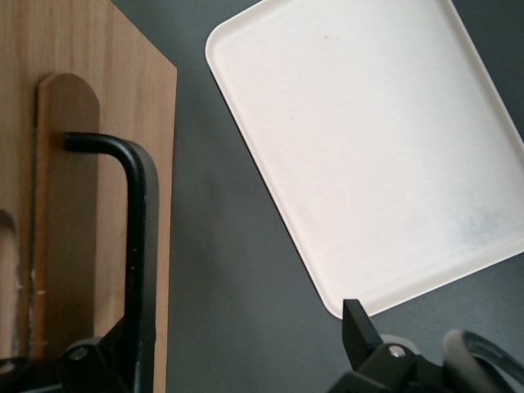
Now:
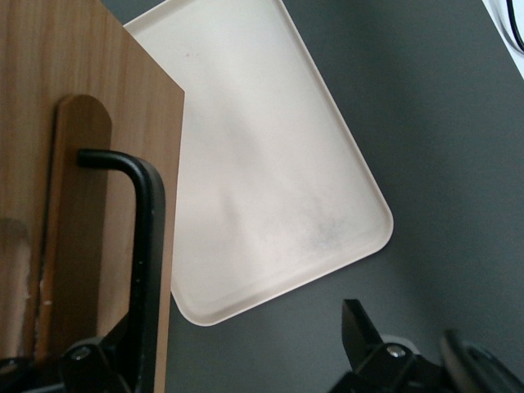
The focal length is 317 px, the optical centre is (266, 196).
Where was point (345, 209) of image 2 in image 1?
[499, 202]
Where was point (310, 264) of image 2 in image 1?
[461, 258]
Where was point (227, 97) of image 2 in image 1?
[372, 84]
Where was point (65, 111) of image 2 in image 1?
moved
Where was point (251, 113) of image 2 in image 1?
[399, 101]
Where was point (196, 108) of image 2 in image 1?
[338, 95]
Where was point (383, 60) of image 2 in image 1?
out of view
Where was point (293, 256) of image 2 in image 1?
[443, 250]
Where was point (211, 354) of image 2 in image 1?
hidden
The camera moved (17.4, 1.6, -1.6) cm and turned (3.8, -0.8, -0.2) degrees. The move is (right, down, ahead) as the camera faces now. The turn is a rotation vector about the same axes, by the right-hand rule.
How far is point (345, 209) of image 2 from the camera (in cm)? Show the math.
Match in image 1: (499, 202)
Lens distortion: small
With the camera's turn undone = (499, 202) rotated by (-3.8, 0.8, 0.2) degrees = (507, 224)
Disparity in x = 507 − 345 = 162 px
Pixels from centre = 507 − 266 = 241 px
Depth = (focal length × move right − pixels from centre × move ahead) / disparity = (317 × 17.4 − 241 × (-1.6)) / 162 = (5515.8 − (-385.6)) / 162 = 5901.4 / 162 = 36.4 cm
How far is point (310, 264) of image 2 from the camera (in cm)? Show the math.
Match in image 1: (461, 258)
Lens distortion: small
With the camera's turn undone = (461, 258) rotated by (-3.8, 0.8, 0.2) degrees = (470, 282)
Disparity in x = 470 − 310 = 160 px
Pixels from centre = 470 − 266 = 204 px
Depth = (focal length × move right − pixels from centre × move ahead) / disparity = (317 × 17.4 − 204 × (-1.6)) / 160 = (5515.8 − (-326.4)) / 160 = 5842.2 / 160 = 36.5 cm
